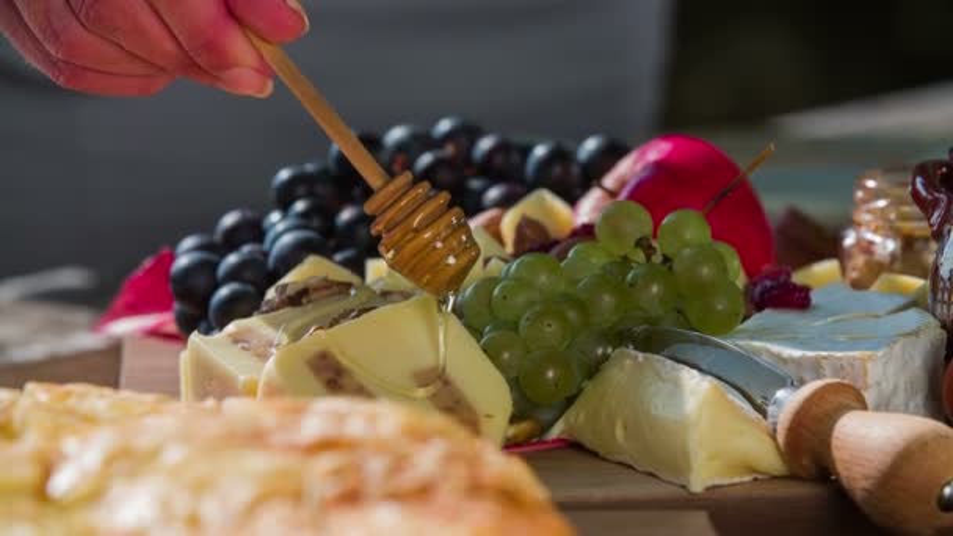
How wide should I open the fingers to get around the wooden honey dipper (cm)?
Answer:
2.5 cm or so.
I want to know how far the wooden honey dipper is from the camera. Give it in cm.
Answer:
About 81.5 cm.
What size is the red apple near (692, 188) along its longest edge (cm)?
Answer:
Probably 7.0 cm.
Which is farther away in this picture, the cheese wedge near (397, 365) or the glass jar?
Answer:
The glass jar is the farther one.
